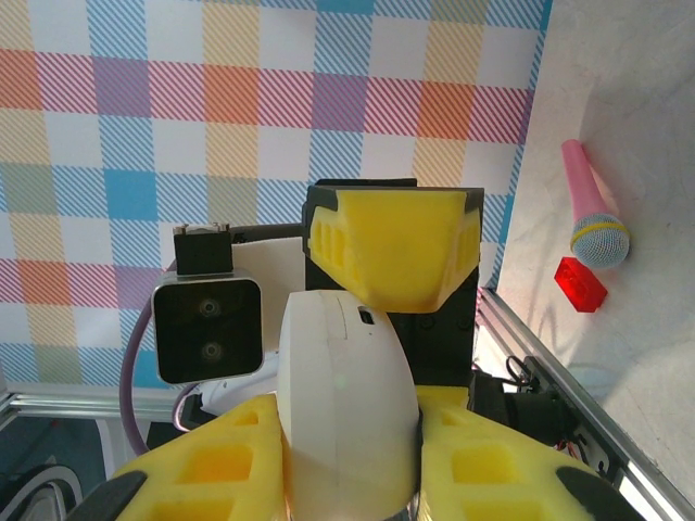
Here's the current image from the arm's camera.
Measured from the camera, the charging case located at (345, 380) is 7.9 cm away.
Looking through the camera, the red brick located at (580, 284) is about 46.5 cm away.
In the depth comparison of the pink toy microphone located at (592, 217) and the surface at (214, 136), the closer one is the pink toy microphone located at (592, 217).
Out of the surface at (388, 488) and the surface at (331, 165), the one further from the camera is the surface at (331, 165).
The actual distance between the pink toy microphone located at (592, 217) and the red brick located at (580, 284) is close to 8.3 cm.
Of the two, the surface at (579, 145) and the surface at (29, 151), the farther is the surface at (29, 151).
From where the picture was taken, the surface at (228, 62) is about 67.2 cm away.
